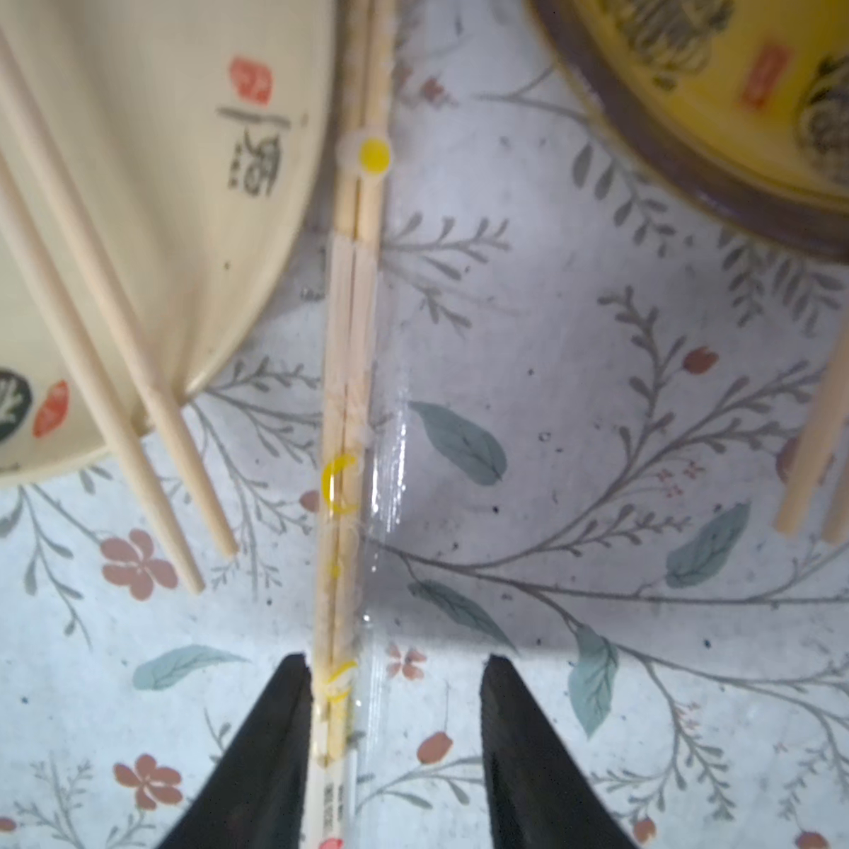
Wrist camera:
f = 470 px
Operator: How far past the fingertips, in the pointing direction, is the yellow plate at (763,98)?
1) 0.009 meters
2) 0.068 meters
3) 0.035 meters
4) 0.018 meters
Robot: 3
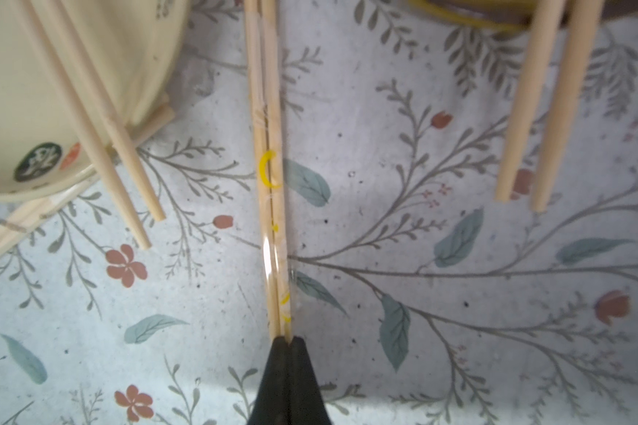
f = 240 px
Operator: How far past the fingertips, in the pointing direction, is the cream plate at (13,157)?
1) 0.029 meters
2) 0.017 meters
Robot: 1
